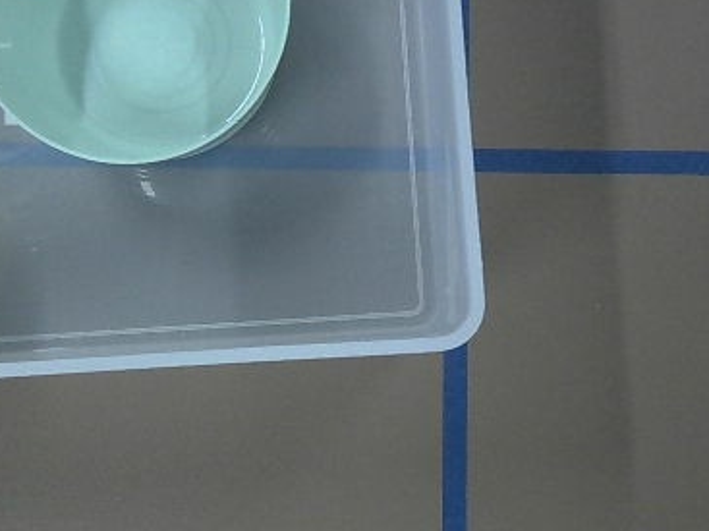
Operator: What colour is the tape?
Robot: The tape is blue.
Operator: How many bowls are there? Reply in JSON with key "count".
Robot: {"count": 1}
Operator: How far away does the surface at (12,80) sit from the point where this was shot?
Robot: 358 millimeters from the camera.
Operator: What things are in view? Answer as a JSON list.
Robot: ["bowl", "plastic bin", "tape"]
